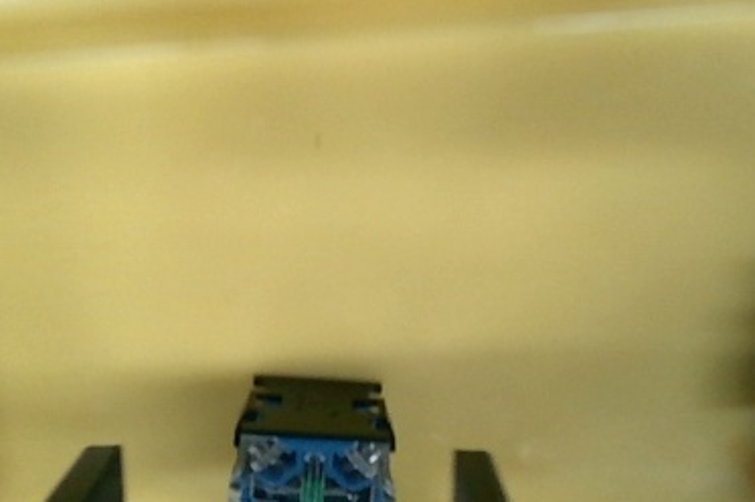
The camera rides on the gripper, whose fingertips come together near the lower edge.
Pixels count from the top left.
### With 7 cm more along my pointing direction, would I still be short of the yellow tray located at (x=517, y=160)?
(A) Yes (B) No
B

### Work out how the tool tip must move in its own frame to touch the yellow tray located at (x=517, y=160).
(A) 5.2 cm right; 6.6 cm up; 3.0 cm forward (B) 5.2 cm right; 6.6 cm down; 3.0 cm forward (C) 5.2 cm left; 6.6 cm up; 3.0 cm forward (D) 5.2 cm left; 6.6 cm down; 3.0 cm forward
A

